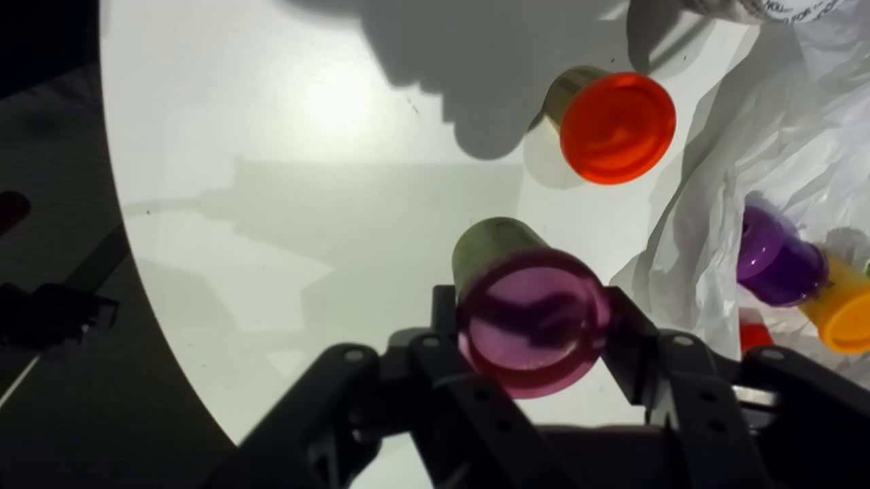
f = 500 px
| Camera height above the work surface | 26 cm |
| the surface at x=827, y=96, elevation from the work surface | 6 cm |
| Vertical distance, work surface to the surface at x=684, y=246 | 3 cm |
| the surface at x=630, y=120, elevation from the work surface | 5 cm |
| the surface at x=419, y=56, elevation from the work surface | 0 cm |
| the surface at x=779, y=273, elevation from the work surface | 4 cm |
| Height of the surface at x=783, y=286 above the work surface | 4 cm |
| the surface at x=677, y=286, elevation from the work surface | 4 cm |
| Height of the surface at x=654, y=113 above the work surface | 5 cm |
